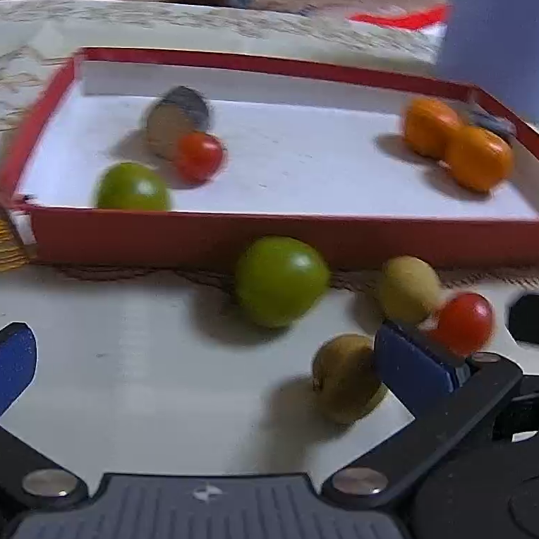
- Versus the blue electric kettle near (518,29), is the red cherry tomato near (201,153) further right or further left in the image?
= left
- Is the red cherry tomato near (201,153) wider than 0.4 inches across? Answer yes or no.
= yes
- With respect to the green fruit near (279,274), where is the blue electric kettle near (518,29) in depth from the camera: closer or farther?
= farther
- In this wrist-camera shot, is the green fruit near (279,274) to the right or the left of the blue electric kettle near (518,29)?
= left
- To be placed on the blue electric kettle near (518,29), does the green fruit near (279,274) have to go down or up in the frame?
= up
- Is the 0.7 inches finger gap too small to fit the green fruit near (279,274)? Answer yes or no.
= yes
